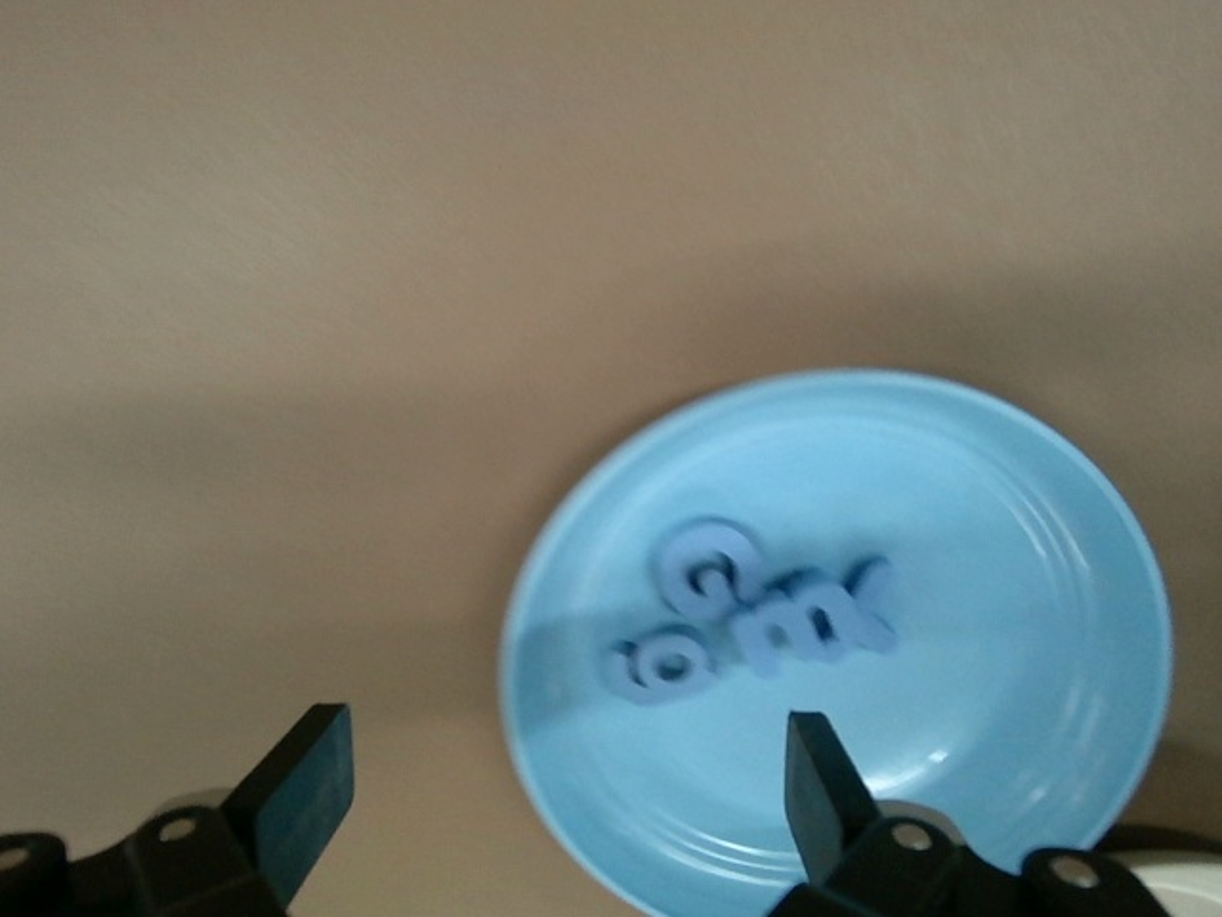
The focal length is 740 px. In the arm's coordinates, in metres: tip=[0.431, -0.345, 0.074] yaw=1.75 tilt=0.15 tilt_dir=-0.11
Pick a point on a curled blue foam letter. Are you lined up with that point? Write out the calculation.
Curled blue foam letter: pixel (711, 564)
Where the gripper would land: (594, 609)
Gap right in the image ~ 0.037 m
Gap up in the image ~ 0.015 m
Image right, in the arm's axes = (cos(yaw), sin(yaw)) = (cos(1.75), sin(1.75)) = (-0.178, 0.984)
Image up, in the arm's axes = (-sin(yaw), cos(yaw)) = (-0.984, -0.178)
Move = gap right * image right + gap up * image up = 0.037 * (-0.178, 0.984) + 0.015 * (-0.984, -0.178) = (-0.021, 0.034) m
New position = tip + move = (0.431, -0.345) + (-0.021, 0.034) = (0.410, -0.311) m
Distance to move = sqrt((-0.021)**2 + 0.034**2) = 0.040 m
Lined up (within 0.02 m)? 0.040 >= 0.02, so no
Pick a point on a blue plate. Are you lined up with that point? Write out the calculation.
Blue plate: pixel (1012, 711)
Where the gripper would land: (594, 609)
Gap right in the image ~ 0.137 m
Gap up in the image ~ -0.039 m
Image right, in the arm's axes = (cos(yaw), sin(yaw)) = (cos(1.75), sin(1.75)) = (-0.178, 0.984)
Image up, in the arm's axes = (-sin(yaw), cos(yaw)) = (-0.984, -0.178)
Move = gap right * image right + gap up * image up = 0.137 * (-0.178, 0.984) + (-0.039) * (-0.984, -0.178) = (0.014, 0.142) m
New position = tip + move = (0.431, -0.345) + (0.014, 0.142) = (0.445, -0.203) m
Distance to move = sqrt(0.014**2 + 0.142**2) = 0.143 m
Lined up (within 0.02 m)? 0.143 >= 0.02, so no
